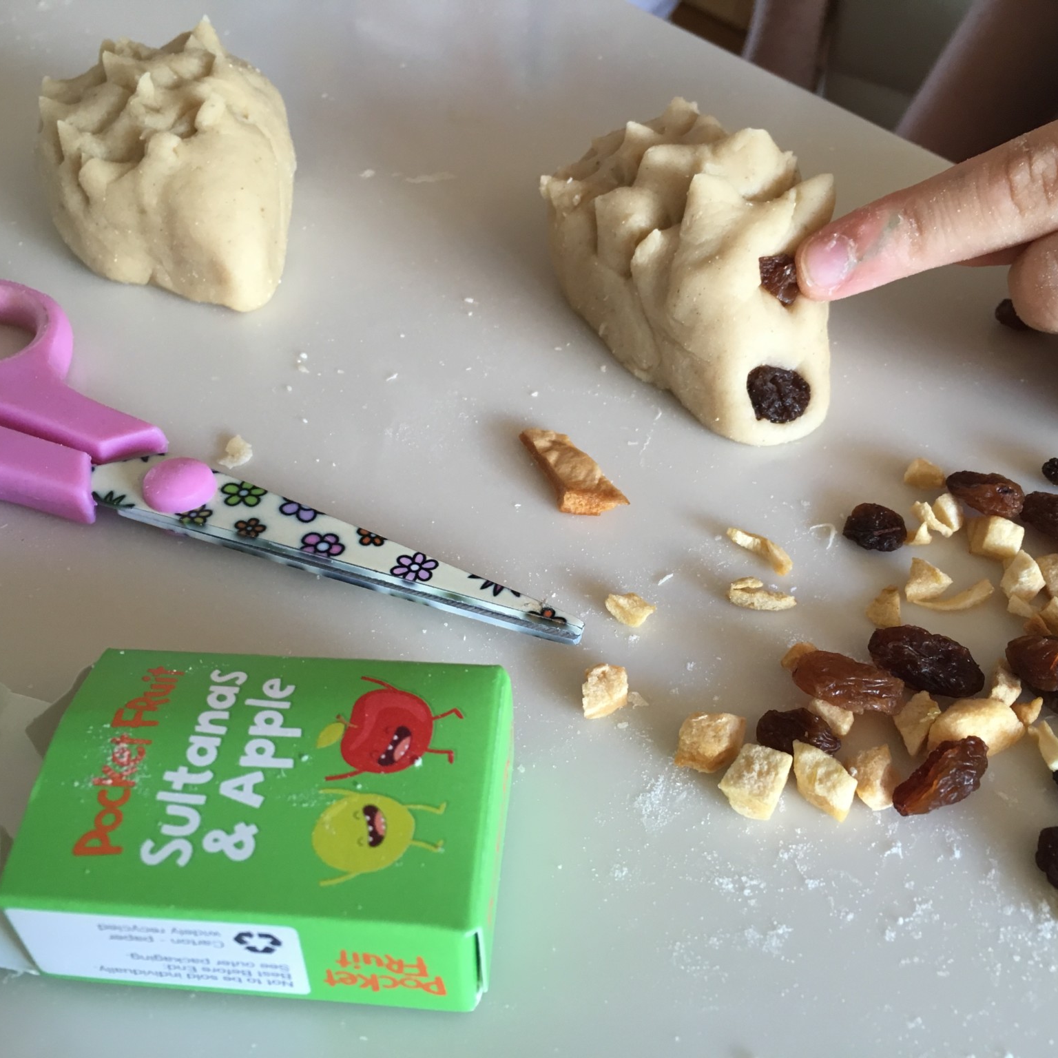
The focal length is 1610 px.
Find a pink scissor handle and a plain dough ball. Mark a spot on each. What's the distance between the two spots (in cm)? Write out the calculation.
Pink scissor handle: pixel (8, 378), depth ≈ 25.5 cm
Plain dough ball: pixel (694, 262), depth ≈ 25.5 cm
Gap across the image ≈ 11.0 cm
Depth gap = 25.5 − 25.5 = 0.0 cm
Total distance = √(gap across the image² + depth gap²) = √(11.0² + 0.0²) = 11.0 cm
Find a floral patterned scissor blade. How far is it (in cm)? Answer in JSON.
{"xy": [330, 549], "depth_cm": 24.0}
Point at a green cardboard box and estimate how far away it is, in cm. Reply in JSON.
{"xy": [269, 828], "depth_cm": 19.2}
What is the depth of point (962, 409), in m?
0.281
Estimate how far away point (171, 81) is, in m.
0.285
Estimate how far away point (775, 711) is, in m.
0.232
